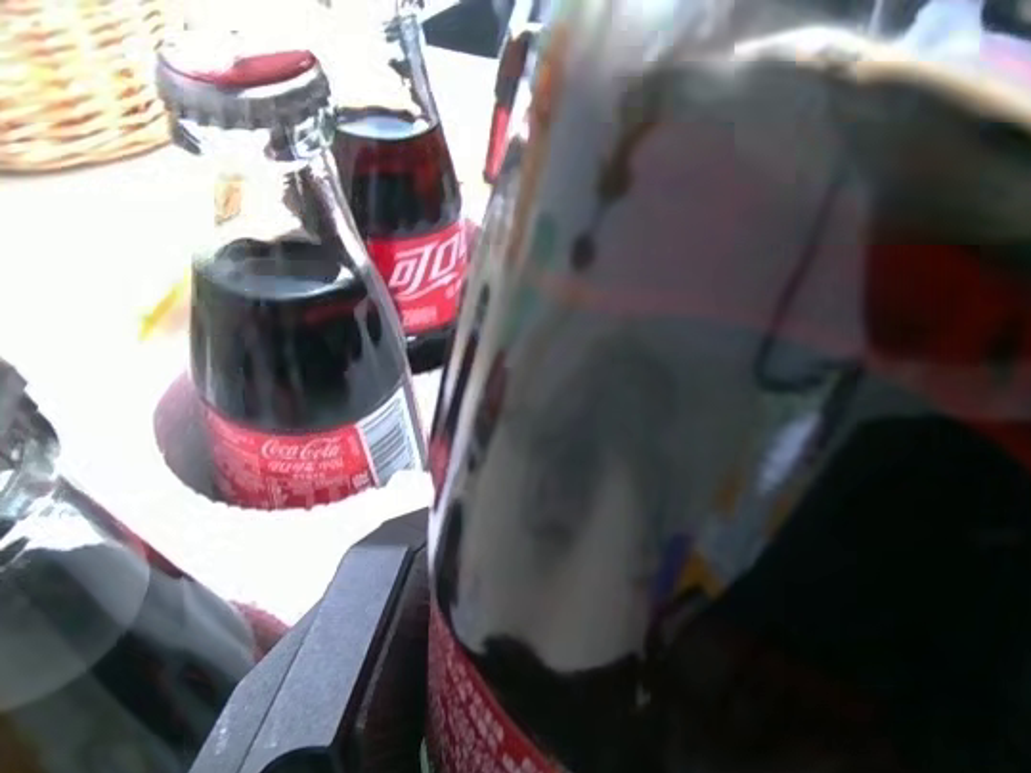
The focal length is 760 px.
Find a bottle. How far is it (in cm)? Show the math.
Location: (299, 368)
Endpoints: (225, 38), (328, 501)
Size in pixels = sqrt((328 - 225)**2 + (501 - 38)**2) = 474 px
Physical size ~ 9.7 cm
Distance from the camera = focal length * physical size / size in pixels = 760 * 9.7 / 474 = 15.6 cm
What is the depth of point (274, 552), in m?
0.166
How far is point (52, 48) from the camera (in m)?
0.358
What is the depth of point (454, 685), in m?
0.062
